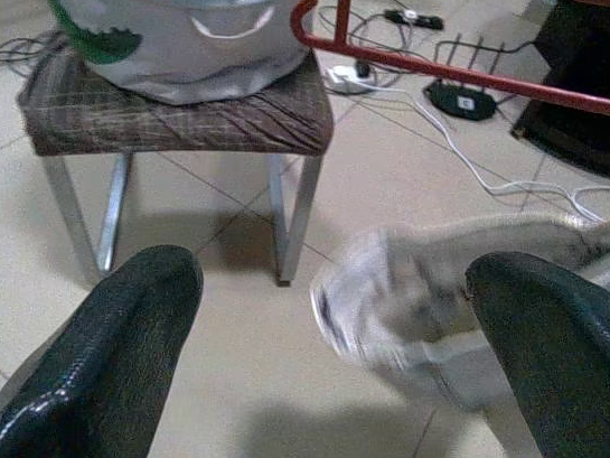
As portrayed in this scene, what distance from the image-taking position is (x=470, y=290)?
107 millimetres

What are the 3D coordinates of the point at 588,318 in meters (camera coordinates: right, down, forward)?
(0.043, 0.014, 0.070)

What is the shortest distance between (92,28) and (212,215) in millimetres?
527

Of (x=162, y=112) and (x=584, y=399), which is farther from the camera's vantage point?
(x=162, y=112)

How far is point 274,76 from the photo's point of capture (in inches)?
24.74

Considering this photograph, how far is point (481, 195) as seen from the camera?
119.5 centimetres

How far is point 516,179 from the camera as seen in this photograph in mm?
1267

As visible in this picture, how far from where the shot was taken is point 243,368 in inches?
31.89

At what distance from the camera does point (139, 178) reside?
102.6 cm

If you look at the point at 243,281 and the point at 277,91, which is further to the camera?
the point at 243,281

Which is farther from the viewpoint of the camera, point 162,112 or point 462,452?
point 462,452

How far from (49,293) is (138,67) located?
19.80 inches

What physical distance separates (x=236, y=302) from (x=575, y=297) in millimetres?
838

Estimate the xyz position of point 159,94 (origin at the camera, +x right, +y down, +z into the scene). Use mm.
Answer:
(-182, -168, 564)

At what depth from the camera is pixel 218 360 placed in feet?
2.663

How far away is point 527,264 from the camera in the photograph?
0.090m

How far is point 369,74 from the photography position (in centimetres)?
139.7

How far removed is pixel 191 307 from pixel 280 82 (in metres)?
0.584

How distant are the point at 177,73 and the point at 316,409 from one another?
0.585 metres

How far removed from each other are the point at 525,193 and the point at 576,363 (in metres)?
1.299

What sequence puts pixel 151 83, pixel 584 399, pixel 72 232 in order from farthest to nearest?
pixel 72 232, pixel 151 83, pixel 584 399

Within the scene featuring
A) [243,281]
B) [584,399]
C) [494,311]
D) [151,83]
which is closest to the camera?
[584,399]

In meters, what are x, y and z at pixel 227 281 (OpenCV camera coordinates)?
(-0.154, 0.105, 0.907)
